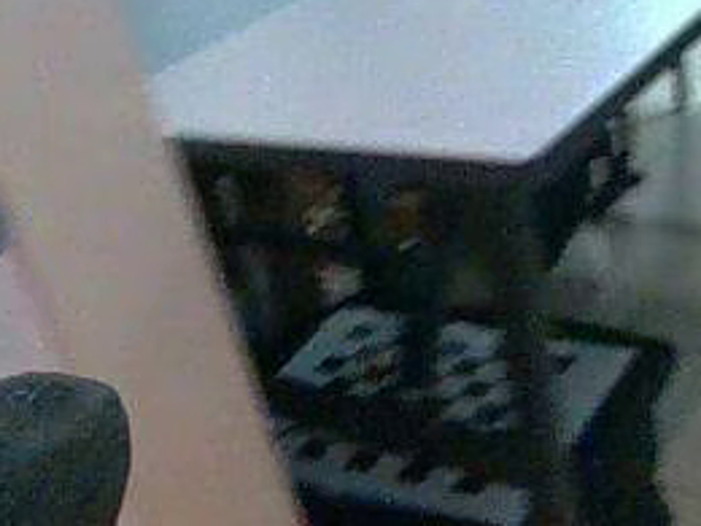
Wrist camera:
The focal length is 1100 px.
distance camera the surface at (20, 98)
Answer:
The surface at (20, 98) is at a depth of 0.447m.
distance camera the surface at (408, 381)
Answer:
The surface at (408, 381) is at a depth of 0.914m.
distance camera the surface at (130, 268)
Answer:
The surface at (130, 268) is at a depth of 0.503m.
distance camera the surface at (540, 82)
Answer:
The surface at (540, 82) is at a depth of 0.603m.
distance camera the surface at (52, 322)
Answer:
The surface at (52, 322) is at a depth of 0.475m.
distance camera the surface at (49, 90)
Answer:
The surface at (49, 90) is at a depth of 0.456m.
